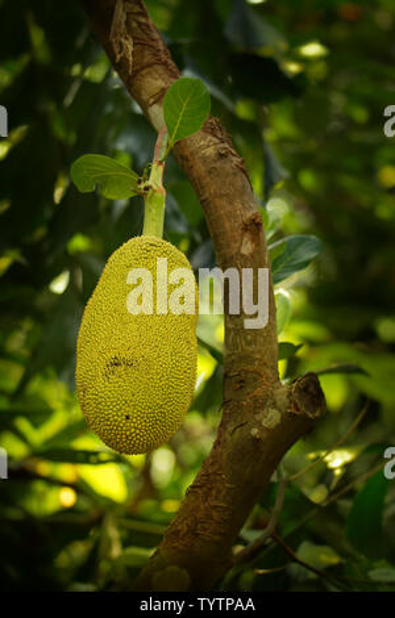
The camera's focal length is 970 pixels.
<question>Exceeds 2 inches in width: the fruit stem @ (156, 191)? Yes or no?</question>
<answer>No.</answer>
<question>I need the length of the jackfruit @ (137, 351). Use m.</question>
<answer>Somewhere around 0.302 metres.</answer>
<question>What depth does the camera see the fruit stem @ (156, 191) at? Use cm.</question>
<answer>Roughly 144.7 centimetres.</answer>
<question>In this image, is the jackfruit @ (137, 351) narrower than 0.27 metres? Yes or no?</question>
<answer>Yes.</answer>
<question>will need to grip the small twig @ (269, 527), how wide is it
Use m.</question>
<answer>roughly 0.013 metres</answer>
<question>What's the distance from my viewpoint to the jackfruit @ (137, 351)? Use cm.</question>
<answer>That's 133.0 centimetres.</answer>
